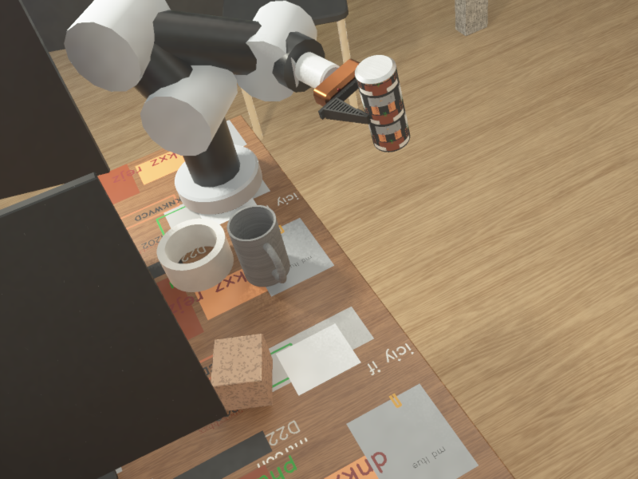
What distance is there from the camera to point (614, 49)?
2536mm

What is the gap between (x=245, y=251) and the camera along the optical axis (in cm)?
85.8

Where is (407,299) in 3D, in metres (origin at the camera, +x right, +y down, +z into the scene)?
(0.255, 0.174, 1.885)

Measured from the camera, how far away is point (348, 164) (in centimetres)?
233.5

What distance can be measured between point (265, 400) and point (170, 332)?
0.859 ft

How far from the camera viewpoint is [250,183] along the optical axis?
3.338ft

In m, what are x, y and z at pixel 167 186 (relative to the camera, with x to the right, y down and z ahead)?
(-0.254, -0.089, 1.095)

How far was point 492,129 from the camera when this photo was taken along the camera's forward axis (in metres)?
2.334

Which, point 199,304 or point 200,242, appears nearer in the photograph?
point 199,304

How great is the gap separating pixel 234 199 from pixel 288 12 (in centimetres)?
29.4

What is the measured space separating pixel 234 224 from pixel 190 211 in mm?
186

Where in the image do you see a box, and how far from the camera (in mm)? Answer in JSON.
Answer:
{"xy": [242, 372], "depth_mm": 749}

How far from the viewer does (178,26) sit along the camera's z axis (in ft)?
2.922

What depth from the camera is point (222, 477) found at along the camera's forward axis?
0.727m

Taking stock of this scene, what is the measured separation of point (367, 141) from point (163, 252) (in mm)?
1586

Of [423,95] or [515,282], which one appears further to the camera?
[423,95]

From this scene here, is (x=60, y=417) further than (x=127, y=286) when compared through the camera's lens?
Yes

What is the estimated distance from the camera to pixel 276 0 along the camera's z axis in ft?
7.525
